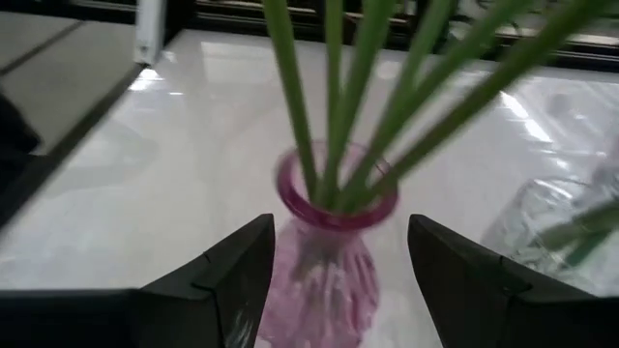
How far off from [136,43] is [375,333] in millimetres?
393

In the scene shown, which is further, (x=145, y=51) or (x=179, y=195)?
(x=145, y=51)

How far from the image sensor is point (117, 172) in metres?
0.243

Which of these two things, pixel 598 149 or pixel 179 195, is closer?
pixel 179 195

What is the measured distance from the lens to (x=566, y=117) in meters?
0.365

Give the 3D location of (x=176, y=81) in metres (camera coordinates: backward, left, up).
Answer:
(-0.343, 0.151, 0.104)

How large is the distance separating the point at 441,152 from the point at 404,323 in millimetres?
173

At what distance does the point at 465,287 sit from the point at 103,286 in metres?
0.196

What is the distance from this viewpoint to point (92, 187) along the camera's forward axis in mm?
231

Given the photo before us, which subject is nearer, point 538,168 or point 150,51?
point 538,168

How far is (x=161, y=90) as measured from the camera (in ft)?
1.080

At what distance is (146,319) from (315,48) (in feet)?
1.452

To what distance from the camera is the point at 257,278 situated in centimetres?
8.3

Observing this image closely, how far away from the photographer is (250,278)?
0.250 ft

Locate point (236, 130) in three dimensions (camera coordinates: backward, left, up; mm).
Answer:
(-292, 72, 42)

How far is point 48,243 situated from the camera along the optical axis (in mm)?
196

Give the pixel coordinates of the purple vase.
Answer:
[324,241]

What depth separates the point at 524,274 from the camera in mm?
65
